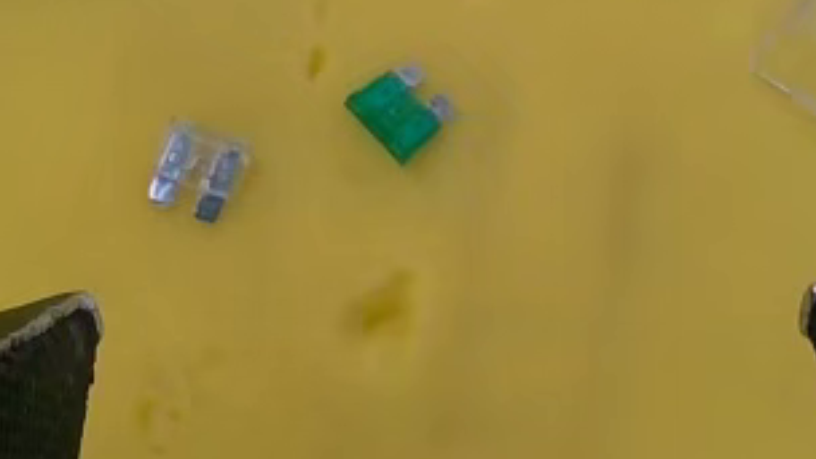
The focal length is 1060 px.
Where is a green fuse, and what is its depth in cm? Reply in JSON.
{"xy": [390, 108], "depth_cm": 22.0}
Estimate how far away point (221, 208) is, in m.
0.211
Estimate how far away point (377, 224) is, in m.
0.217
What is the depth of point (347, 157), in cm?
22.1
